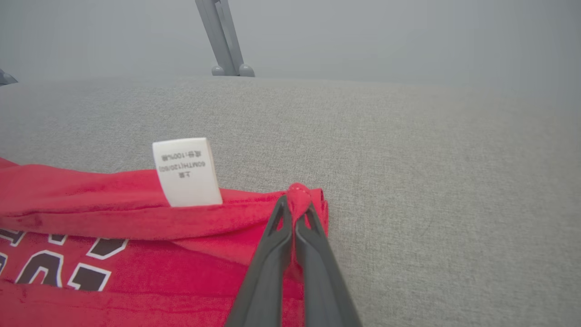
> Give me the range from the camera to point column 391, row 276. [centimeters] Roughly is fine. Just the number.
13
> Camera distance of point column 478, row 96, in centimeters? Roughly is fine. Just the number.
25
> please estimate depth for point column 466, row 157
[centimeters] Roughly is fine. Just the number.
19
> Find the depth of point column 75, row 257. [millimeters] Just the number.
147
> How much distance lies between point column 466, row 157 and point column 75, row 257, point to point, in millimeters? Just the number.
307
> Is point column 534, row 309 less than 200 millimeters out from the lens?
yes
